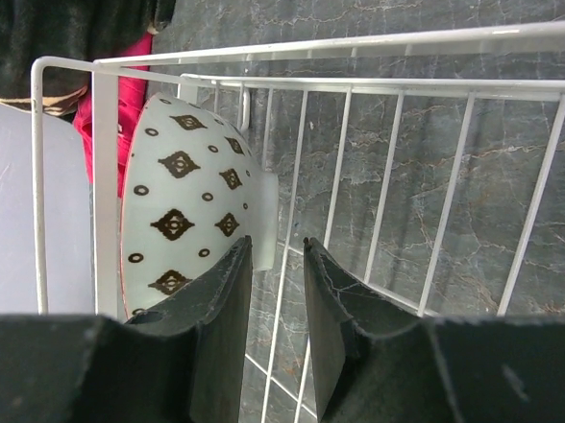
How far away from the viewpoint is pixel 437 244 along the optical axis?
18.6 cm

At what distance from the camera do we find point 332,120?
0.23m

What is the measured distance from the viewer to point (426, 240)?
0.626ft

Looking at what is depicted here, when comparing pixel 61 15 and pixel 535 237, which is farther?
pixel 61 15

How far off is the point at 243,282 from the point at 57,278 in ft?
2.32

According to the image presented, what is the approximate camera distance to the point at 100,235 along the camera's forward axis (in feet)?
0.78

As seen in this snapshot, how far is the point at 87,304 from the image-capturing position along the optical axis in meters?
0.74

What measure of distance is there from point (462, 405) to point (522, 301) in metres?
0.16

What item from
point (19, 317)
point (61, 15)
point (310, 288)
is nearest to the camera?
point (19, 317)

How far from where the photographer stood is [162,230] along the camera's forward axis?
13.5 centimetres

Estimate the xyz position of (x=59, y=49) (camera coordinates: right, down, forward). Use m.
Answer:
(-0.209, -0.152, 0.345)

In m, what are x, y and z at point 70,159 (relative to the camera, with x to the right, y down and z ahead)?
(-0.365, -0.089, 0.639)

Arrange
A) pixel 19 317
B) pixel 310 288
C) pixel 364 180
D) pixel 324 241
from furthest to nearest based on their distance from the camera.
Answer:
1. pixel 324 241
2. pixel 364 180
3. pixel 310 288
4. pixel 19 317

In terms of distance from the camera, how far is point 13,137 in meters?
0.58

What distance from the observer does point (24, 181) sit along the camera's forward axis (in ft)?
1.98

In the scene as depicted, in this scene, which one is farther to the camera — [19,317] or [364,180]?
[364,180]

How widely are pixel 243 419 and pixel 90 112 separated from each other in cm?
40.6

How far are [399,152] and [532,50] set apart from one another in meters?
0.07

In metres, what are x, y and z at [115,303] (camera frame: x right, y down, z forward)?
(-0.114, 0.063, 0.256)

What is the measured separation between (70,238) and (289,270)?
1.856ft

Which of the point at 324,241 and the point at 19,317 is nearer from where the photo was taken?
the point at 19,317

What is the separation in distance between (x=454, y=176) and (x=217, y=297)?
136 millimetres

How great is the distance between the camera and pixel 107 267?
0.24 meters
